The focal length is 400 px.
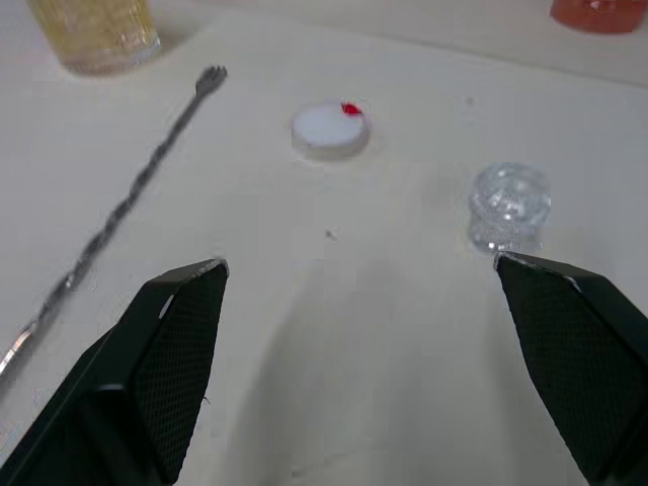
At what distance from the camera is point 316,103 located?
9.74 inches

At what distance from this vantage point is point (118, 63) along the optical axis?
267 millimetres

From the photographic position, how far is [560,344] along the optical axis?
0.075 meters

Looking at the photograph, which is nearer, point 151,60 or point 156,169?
point 156,169

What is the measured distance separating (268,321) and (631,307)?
113 mm

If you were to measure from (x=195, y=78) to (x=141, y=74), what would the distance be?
0.136 ft

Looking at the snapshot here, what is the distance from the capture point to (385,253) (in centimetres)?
17.2

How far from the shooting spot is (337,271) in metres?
0.166

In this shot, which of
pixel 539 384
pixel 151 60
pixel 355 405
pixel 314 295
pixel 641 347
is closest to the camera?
pixel 641 347

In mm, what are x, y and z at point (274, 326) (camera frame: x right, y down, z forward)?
(-18, 33, 149)

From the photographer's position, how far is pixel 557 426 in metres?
0.076

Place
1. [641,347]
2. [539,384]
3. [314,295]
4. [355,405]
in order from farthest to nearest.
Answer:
[314,295] → [355,405] → [539,384] → [641,347]

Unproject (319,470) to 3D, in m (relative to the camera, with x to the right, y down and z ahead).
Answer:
(-0.001, 0.069, 0.117)

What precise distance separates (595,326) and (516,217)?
96 mm

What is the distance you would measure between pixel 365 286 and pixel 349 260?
14mm

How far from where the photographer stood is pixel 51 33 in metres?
0.252

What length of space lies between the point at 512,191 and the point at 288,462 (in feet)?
0.433

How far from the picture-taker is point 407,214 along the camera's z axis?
0.187 metres

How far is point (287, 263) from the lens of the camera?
0.552 ft

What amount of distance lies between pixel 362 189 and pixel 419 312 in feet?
0.240

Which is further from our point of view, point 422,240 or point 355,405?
point 422,240

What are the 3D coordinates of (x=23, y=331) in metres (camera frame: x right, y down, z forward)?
(-0.114, 0.035, 0.148)
